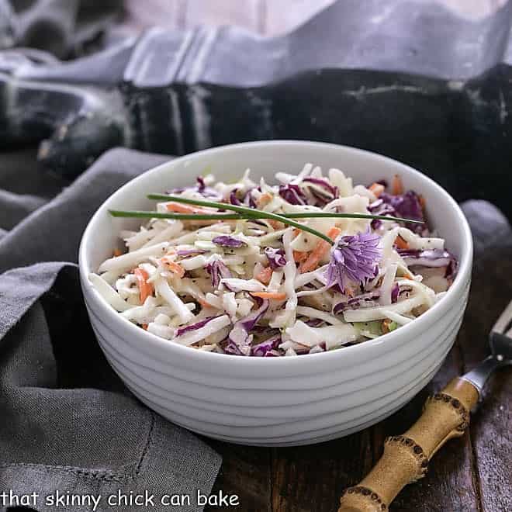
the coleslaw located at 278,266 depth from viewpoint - 465 millimetres
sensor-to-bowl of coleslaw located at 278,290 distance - 455 millimetres
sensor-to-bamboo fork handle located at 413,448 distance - 452 millimetres
